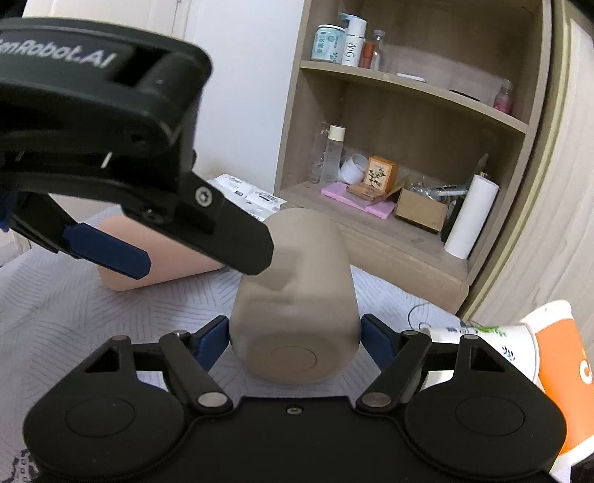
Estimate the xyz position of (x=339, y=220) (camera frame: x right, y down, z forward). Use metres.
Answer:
(0.098, -0.078, 0.576)

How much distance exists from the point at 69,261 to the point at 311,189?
1.873 feet

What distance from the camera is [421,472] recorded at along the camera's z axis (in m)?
0.03

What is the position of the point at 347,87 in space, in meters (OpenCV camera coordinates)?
(0.157, -0.485, 0.675)

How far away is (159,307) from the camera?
196 millimetres

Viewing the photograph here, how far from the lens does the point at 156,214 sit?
0.201ft

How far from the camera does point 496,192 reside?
1.407 ft

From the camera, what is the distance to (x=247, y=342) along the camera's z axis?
117 mm

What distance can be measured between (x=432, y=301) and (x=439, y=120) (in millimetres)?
476

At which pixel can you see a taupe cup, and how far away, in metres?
(297, 297), 0.117 metres

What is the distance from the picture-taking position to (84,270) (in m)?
0.21

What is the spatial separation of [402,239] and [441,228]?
117 millimetres

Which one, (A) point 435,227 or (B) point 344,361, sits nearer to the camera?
(B) point 344,361

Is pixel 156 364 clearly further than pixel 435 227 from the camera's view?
No

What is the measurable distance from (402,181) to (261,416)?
0.76 metres

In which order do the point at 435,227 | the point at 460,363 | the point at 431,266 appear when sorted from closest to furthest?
1. the point at 460,363
2. the point at 431,266
3. the point at 435,227

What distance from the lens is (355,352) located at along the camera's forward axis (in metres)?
0.13

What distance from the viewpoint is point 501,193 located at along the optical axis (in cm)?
40.7
